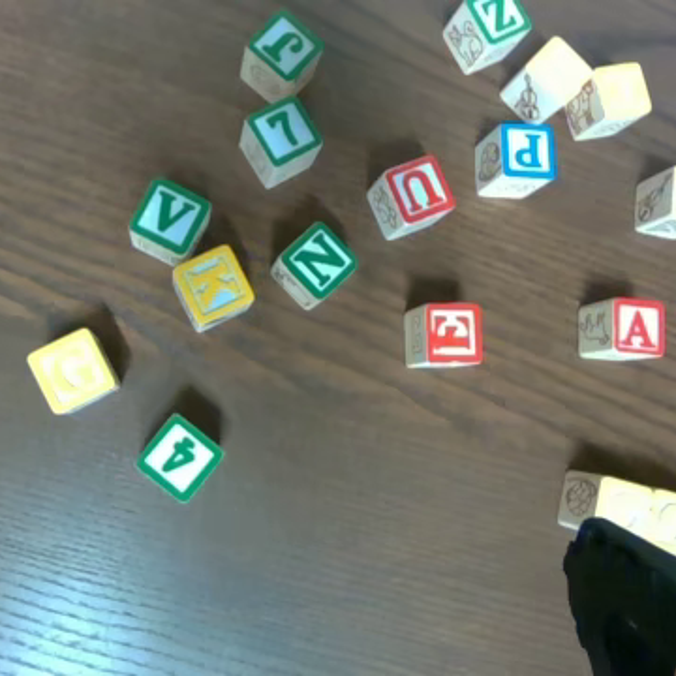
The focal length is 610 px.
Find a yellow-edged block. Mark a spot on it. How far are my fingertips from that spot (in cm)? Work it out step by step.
Where the fingertips would meet: at (262, 554), depth ≈ 9.5 cm
Yellow-edged block: at (70, 367), depth ≈ 27.5 cm
Forward = object depth − fingertip depth = 27.5 − 9.5 = 18.0 cm
Right of the fingertips ≈ -8.8 cm
Down from the fingertips ≈ -2.1 cm
Total distance = √(forward² + right² + down²) = √(18.0² + (-8.8)² + (-2.1)²) = 20.1 cm
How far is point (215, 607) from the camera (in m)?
0.301
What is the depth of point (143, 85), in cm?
32.6
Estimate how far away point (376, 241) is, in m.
0.335
